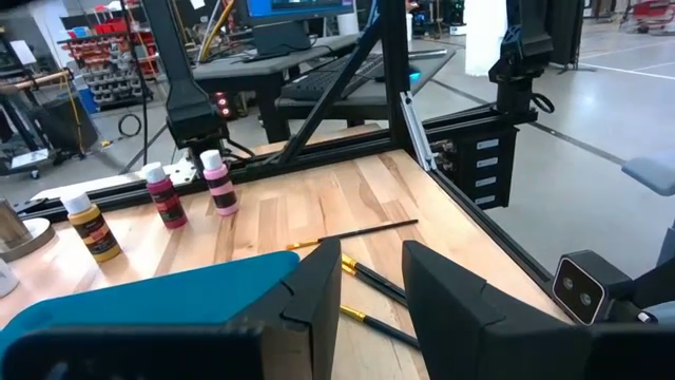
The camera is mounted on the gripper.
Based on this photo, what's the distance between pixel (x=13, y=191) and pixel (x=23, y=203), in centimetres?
About 329.2 cm, straight-line.
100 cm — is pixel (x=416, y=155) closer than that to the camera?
yes
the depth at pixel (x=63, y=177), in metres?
I'd say 3.144 m.
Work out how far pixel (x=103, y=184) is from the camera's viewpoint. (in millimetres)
Roughly 698 mm from the viewpoint.
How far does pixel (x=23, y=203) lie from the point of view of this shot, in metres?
Around 0.644 m.
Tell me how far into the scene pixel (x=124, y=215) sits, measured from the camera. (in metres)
Roughly 0.580 m from the viewpoint.
